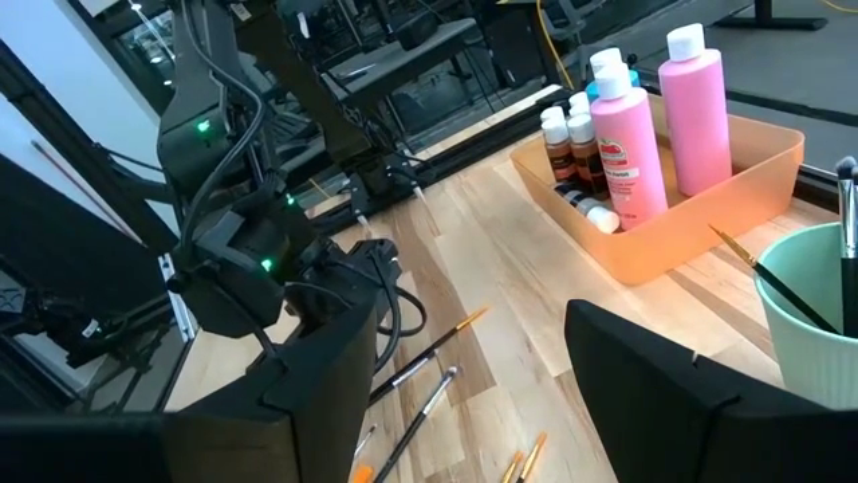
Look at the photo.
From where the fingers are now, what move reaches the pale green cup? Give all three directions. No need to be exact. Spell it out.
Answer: One hundred sixty-three millimetres right; sixty-two millimetres down; seventy millimetres forward.
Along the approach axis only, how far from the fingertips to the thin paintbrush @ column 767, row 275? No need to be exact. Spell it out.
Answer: One hundred four millimetres.
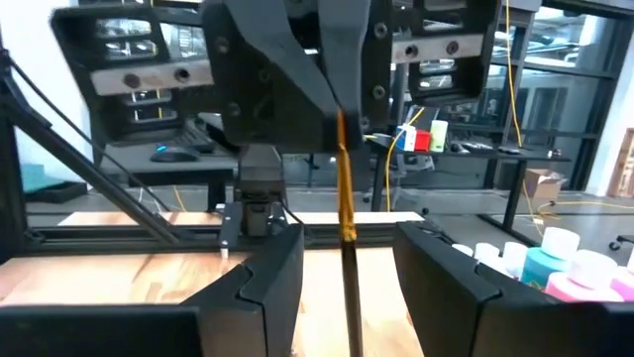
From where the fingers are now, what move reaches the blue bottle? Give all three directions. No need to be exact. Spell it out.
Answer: Two hundred six millimetres right; one hundred twenty-three millimetres down; one hundred sixty-four millimetres forward.
